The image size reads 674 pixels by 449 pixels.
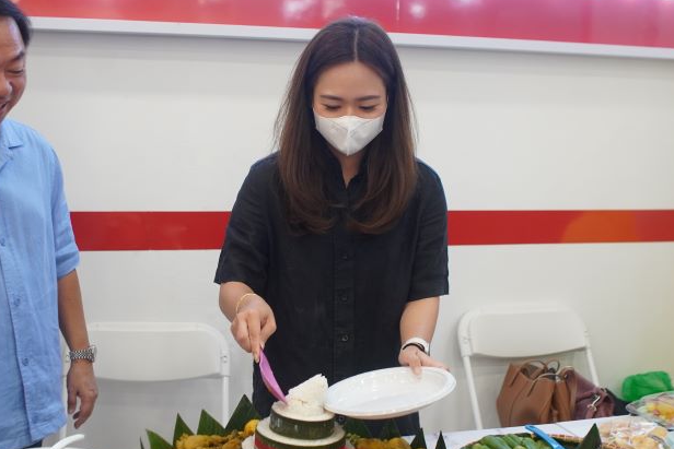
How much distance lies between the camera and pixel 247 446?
1491 mm

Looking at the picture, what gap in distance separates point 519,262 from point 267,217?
5.67 feet

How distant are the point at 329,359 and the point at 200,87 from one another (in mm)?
1382

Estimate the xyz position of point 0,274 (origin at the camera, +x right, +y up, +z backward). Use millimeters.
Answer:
(-842, -126, -1958)

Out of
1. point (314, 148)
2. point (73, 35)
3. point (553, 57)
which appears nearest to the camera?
point (314, 148)

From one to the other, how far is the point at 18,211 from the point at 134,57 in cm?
105

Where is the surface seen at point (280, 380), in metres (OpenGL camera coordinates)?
(-0.15, -0.41, -2.06)

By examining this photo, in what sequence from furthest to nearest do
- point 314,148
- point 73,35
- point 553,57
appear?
point 553,57, point 73,35, point 314,148

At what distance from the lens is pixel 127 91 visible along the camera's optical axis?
2.90 metres

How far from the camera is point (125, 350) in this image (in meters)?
2.93

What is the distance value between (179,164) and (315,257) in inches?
46.4

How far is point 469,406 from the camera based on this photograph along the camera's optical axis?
11.3 ft

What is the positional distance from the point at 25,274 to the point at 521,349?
211cm

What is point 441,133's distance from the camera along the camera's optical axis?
10.7 feet

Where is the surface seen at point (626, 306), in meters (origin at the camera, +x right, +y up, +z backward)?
(1.31, -0.37, -3.63)

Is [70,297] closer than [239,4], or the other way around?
[70,297]

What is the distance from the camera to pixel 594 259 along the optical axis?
3555mm

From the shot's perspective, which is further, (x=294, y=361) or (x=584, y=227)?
(x=584, y=227)

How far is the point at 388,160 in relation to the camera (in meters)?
1.98

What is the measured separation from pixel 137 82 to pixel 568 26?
1787 mm

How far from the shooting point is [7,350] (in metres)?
1.98

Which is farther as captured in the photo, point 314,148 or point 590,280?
point 590,280

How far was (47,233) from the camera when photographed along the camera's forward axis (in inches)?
83.7
